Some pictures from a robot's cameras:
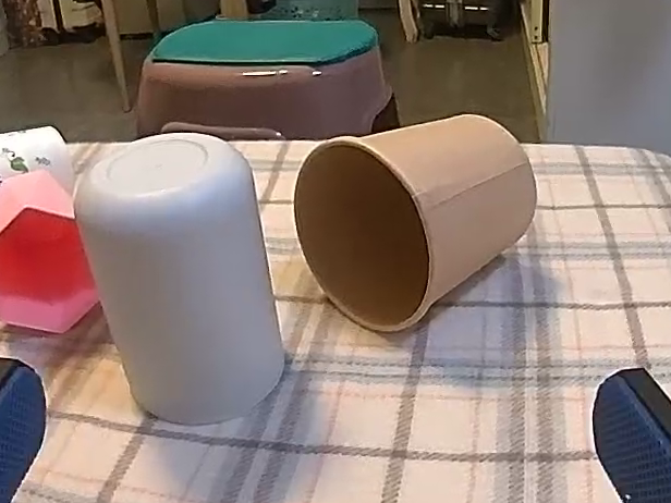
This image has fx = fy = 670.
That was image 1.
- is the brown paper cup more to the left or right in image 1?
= right
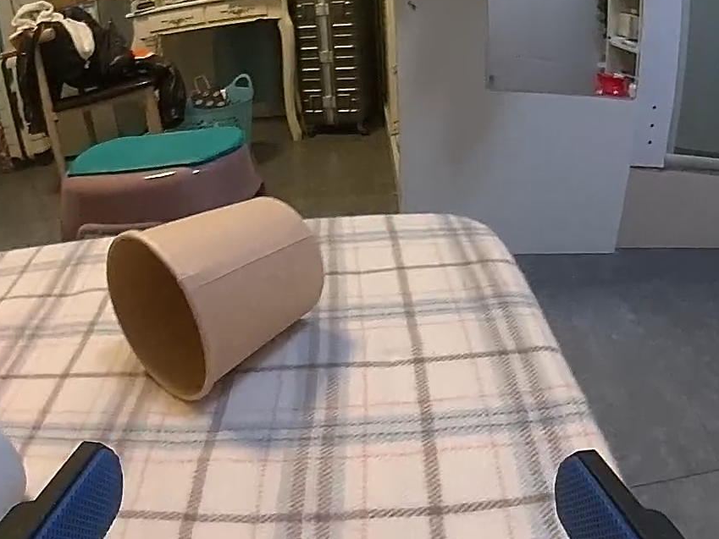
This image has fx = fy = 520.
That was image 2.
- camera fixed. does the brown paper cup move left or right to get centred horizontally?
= right
